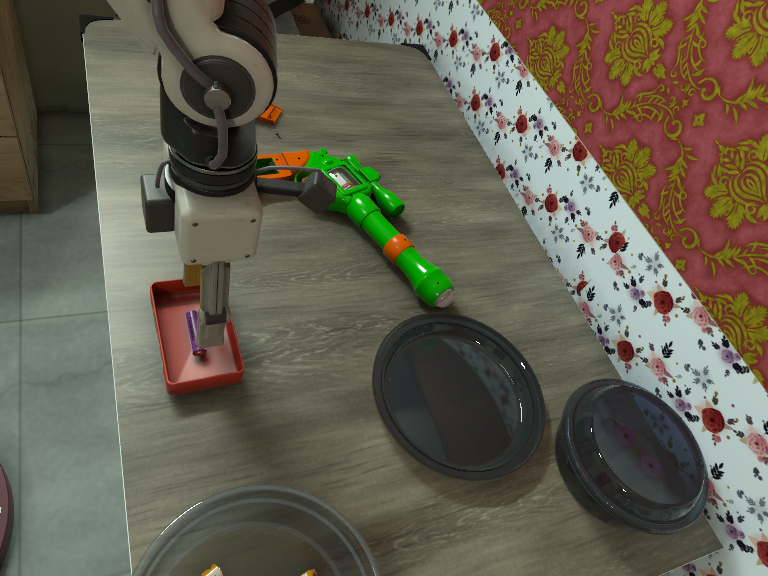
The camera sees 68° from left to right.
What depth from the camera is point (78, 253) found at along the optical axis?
146.4cm

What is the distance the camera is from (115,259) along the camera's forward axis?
2.114 feet

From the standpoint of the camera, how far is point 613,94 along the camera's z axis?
0.75 metres

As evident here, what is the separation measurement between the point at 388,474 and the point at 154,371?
0.26 meters

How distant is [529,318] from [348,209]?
0.931 ft

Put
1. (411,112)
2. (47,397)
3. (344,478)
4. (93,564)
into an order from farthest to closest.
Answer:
(47,397) → (93,564) → (411,112) → (344,478)

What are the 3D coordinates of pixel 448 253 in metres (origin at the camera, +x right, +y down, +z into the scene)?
(0.090, -0.048, 0.803)

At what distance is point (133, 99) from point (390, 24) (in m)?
0.69

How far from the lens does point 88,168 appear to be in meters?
1.64

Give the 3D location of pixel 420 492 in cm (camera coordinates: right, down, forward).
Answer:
(3.7, 20.7, 58.2)

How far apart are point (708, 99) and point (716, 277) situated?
7.73 inches

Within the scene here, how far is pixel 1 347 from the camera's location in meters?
1.27

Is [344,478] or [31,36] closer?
[344,478]

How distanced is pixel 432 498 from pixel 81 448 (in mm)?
917

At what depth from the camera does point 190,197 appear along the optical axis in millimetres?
418

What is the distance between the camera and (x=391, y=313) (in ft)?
2.33

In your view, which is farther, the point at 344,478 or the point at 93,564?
the point at 93,564

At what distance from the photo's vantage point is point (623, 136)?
0.74 meters

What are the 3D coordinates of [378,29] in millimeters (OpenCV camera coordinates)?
(-13, -605, 1344)

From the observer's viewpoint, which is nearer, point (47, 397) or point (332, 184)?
point (332, 184)

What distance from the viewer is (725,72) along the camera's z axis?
2.003ft

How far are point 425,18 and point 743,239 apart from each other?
78.7cm

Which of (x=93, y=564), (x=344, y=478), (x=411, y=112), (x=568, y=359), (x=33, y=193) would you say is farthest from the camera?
(x=33, y=193)
